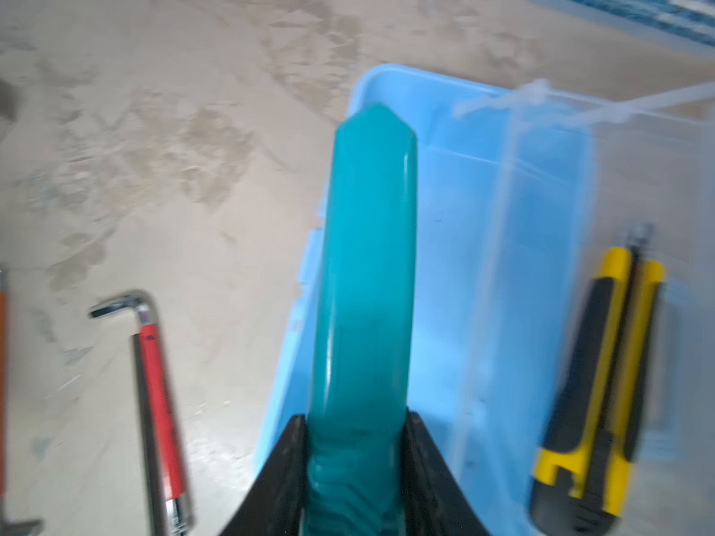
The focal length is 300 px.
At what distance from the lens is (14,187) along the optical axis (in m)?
0.28

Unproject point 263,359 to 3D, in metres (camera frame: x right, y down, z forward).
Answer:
(-0.078, 0.071, 0.250)

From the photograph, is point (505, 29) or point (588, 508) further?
point (505, 29)

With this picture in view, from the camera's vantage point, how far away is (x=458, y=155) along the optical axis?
0.27 meters

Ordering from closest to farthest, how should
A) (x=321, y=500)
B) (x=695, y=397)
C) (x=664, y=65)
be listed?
(x=321, y=500) → (x=695, y=397) → (x=664, y=65)

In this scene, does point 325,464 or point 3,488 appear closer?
point 325,464

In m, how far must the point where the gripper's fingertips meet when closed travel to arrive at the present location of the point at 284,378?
0.09

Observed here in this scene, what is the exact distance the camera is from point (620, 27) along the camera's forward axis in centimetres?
29.1

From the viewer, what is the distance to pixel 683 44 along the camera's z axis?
286mm

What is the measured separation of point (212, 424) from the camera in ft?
0.80

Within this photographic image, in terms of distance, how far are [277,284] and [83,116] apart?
0.845 ft

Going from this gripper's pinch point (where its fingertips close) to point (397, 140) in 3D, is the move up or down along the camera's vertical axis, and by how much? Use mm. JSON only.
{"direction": "up", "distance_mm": 84}

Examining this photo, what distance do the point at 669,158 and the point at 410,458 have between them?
1.125 feet

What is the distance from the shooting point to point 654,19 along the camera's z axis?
30.1cm

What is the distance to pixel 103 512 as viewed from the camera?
0.24 m

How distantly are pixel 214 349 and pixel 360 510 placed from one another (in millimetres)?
212

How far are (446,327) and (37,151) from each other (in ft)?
1.37

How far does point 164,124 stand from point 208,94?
0.05m

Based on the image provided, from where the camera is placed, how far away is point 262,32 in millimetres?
300

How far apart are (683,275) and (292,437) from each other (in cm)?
32.8

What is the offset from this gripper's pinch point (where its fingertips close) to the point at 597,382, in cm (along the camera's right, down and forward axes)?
(12.2, 0.4, 5.8)

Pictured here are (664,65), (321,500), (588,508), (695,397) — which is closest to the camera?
(321,500)

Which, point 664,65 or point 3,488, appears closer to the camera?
point 3,488

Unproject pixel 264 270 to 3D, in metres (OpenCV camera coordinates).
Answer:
(-0.081, 0.002, 0.262)

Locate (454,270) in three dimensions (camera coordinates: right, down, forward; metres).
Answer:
(0.080, 0.002, 0.252)

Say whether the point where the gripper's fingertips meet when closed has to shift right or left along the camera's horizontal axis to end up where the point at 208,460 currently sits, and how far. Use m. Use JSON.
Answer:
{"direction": "left", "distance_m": 0.116}

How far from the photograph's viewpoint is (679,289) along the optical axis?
24.5cm
